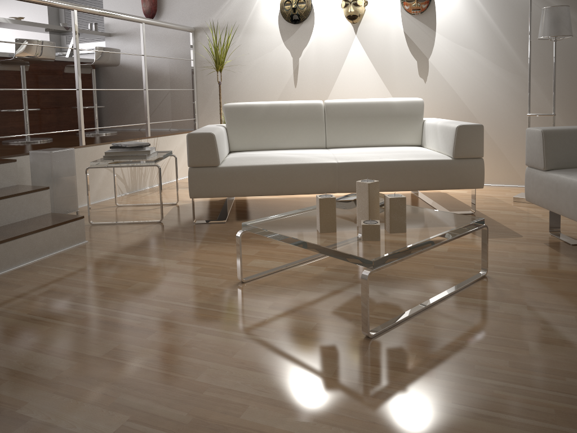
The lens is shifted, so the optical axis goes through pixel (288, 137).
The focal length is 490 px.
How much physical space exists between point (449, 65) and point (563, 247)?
201 cm

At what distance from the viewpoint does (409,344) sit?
5.00 feet

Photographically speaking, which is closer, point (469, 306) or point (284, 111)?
point (469, 306)

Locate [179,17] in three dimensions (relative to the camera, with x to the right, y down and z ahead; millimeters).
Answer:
(-1121, -1236, 5073)

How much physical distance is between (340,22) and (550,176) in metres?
2.51

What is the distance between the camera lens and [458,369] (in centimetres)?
138

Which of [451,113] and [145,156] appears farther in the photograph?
[451,113]

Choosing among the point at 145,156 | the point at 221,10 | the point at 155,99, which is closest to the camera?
the point at 145,156

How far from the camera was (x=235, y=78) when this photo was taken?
16.0 feet

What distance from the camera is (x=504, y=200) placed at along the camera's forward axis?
11.4ft

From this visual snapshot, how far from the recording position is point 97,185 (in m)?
3.81

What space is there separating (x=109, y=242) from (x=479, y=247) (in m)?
1.96

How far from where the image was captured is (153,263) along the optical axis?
236 centimetres

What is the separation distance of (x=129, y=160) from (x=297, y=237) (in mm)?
1654

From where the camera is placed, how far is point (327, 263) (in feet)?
7.50

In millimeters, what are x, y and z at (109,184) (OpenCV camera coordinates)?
(-1427, 375, 3923)

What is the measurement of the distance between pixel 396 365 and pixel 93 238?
2.00m

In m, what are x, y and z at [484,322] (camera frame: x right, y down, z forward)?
(0.66, 0.62, 1.66)

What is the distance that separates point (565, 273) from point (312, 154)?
5.04 ft

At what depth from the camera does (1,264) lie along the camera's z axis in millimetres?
2272

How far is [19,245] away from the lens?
2357 millimetres

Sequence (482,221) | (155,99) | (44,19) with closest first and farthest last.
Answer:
(482,221)
(155,99)
(44,19)

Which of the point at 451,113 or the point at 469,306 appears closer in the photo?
the point at 469,306
